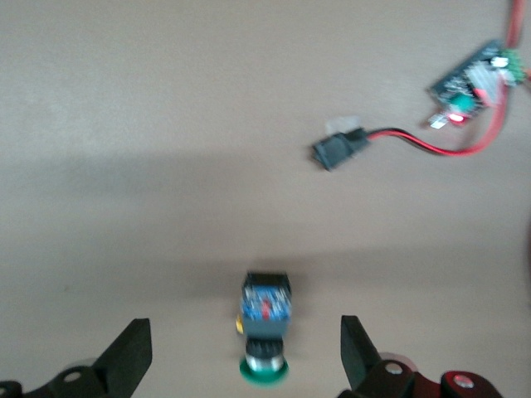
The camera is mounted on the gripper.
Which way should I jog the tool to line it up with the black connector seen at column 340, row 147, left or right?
Right
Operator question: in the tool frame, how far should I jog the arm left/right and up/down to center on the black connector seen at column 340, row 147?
6.0 cm to the right, 9.5 cm up
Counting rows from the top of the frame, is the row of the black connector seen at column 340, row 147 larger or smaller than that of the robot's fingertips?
Smaller
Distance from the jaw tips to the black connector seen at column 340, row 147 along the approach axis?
6.4 cm
